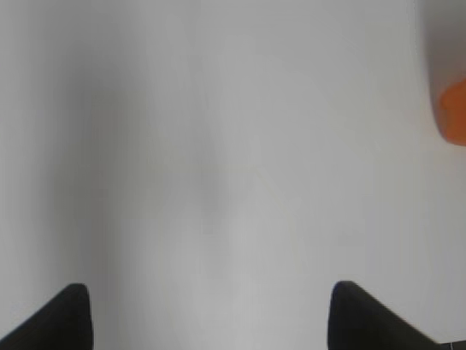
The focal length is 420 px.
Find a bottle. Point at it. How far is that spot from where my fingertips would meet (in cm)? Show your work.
Where the fingertips would meet: at (210, 315), depth ≈ 12.0 cm
Bottle: at (457, 112), depth ≈ 30.1 cm
Ahead = object depth - fingertip depth = 30.1 - 12.0 = 18.1 cm
Right of the fingertips ≈ 17.9 cm
Down from the fingertips ≈ -9.1 cm
Straight-line distance = √(ahead² + right² + down²) = √(18.1² + 17.9² + (-9.1)²) = 27.0 cm
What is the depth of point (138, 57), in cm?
31.4
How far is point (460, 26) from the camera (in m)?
0.325
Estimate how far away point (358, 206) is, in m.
0.324
